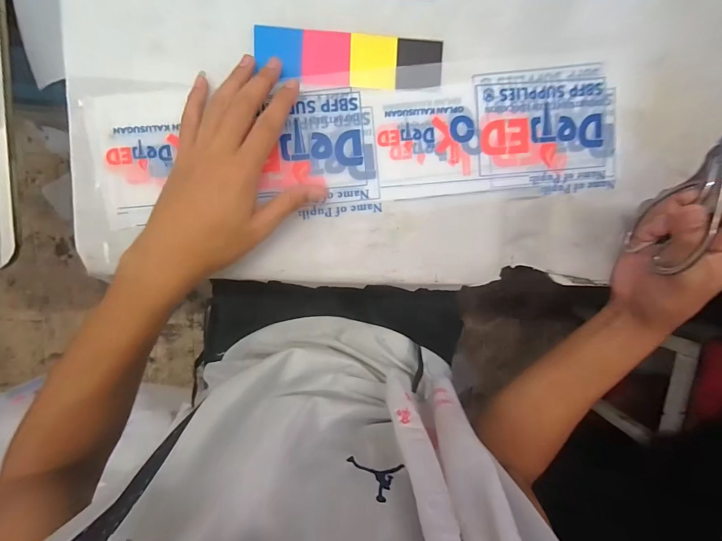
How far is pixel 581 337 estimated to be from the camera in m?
0.378

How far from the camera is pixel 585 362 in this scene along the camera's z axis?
0.376 m

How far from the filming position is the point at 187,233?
10.32 inches

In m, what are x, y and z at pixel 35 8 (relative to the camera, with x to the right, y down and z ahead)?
(-0.277, -0.224, 0.294)

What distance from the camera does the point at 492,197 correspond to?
1.128 ft

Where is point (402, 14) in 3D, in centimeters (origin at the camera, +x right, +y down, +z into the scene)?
(3.8, -23.3, 31.3)

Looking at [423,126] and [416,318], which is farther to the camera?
[416,318]

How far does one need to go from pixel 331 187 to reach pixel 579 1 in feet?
0.977

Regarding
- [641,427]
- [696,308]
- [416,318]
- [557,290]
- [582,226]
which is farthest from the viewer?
[557,290]

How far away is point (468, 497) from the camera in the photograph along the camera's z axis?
274 mm

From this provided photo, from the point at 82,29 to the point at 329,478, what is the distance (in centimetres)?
42.9

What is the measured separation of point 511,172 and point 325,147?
0.183m

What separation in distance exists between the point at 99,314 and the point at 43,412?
0.104 meters

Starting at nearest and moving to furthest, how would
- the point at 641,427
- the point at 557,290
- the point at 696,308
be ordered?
the point at 696,308, the point at 641,427, the point at 557,290

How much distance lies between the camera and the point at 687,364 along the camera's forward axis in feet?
2.692

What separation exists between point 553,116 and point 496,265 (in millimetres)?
155

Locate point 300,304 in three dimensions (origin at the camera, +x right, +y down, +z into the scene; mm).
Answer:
(-91, 51, 518)

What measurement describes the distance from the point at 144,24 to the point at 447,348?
0.547 m

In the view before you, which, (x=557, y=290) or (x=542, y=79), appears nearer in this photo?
(x=542, y=79)

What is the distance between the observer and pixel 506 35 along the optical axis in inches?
12.85

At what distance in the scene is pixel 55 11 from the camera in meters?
0.294

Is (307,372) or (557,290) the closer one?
(307,372)

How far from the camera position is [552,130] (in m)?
0.339
